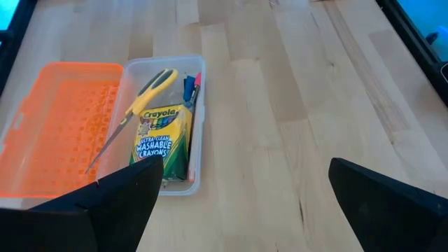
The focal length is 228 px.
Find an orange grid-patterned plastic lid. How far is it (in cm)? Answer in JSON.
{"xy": [59, 129], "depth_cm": 35.6}
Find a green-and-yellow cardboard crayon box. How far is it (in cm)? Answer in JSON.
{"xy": [162, 140], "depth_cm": 29.0}
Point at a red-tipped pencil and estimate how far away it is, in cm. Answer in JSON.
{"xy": [196, 82], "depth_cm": 35.3}
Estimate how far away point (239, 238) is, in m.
0.269
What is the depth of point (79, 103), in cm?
37.6
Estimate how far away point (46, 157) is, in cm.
33.8
